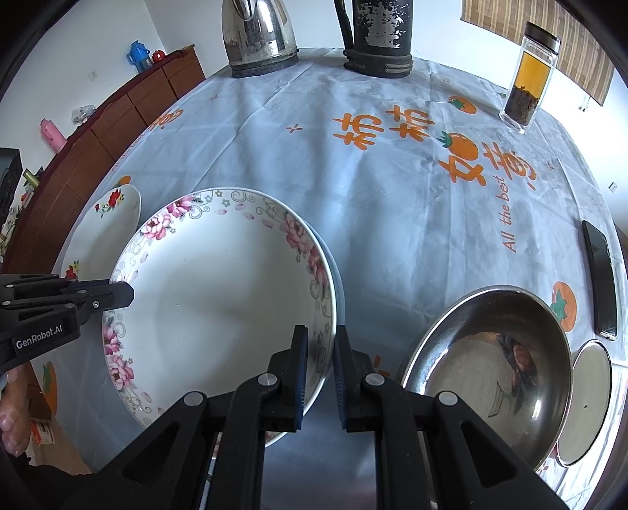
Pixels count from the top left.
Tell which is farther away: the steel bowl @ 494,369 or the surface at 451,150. The surface at 451,150 is further.
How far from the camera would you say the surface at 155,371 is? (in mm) I'd say 133 mm.
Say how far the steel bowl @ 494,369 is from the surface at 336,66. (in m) About 0.540 m, straight-line.
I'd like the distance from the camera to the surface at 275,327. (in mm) About 147 mm from the camera.
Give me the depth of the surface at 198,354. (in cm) Estimated at 14.5 cm.
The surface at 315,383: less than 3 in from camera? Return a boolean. false
